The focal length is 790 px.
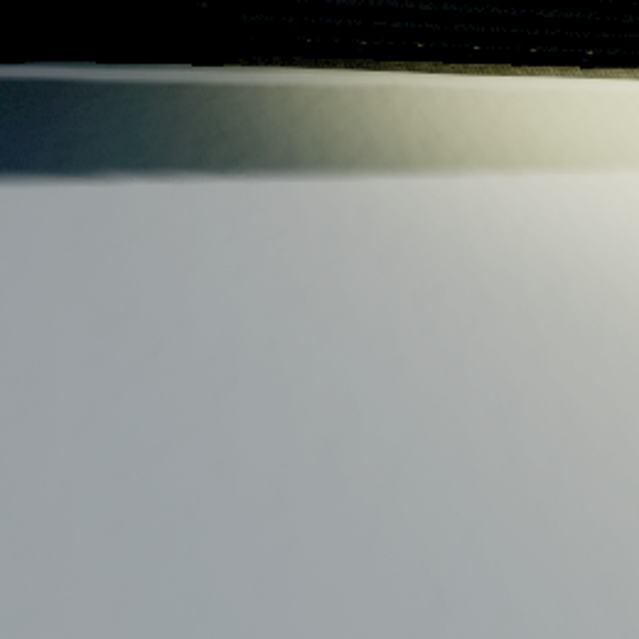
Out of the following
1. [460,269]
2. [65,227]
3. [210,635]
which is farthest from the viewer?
[460,269]

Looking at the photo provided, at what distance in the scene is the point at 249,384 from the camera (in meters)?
2.70

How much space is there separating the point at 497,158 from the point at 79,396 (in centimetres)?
279

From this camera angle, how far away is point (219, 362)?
9.03 ft

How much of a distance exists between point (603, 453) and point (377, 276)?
1098 millimetres

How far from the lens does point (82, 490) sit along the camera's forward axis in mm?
2256

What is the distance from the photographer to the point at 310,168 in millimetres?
3860

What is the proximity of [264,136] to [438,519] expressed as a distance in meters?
2.31

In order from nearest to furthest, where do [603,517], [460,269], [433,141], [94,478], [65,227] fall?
[94,478]
[603,517]
[65,227]
[460,269]
[433,141]

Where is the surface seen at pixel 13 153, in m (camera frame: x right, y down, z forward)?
(-1.39, -0.76, 3.47)

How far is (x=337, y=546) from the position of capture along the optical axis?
2.29 m

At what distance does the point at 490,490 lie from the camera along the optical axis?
2567 millimetres

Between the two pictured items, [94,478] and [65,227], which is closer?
[94,478]

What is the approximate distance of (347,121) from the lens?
4.33 metres

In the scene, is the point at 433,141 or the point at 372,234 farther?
the point at 433,141

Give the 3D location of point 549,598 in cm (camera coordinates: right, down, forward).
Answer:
(64, 77, 231)

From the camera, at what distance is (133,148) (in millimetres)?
3699

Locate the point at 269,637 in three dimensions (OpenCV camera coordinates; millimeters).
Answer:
(-131, 795, 2057)

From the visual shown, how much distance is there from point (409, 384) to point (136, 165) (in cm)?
167

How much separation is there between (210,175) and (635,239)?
2113 mm

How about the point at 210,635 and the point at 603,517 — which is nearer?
the point at 210,635

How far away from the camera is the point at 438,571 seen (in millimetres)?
2311

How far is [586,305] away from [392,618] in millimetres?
1777
